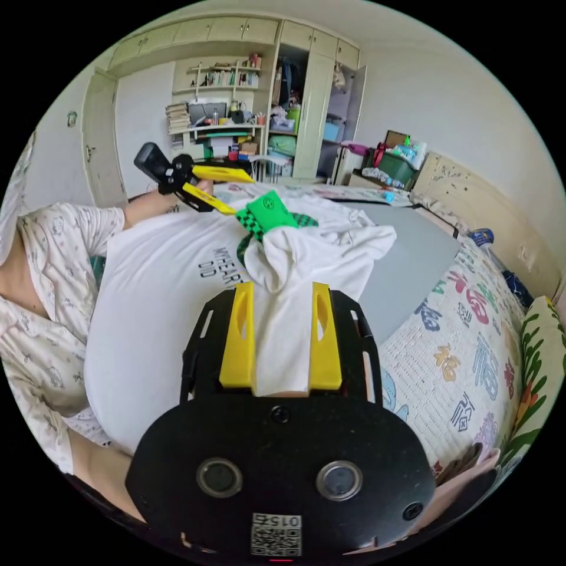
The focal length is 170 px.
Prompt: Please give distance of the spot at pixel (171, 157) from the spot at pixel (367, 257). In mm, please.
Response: Around 2710 millimetres.

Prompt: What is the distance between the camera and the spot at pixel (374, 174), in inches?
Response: Around 60.0 inches.

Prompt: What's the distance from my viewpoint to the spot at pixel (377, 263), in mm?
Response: Around 359 millimetres.

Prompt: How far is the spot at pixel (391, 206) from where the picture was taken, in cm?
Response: Around 85.9 centimetres.

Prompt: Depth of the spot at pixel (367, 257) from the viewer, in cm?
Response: Around 36.4 centimetres.

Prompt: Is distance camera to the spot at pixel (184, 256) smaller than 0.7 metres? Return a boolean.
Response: True

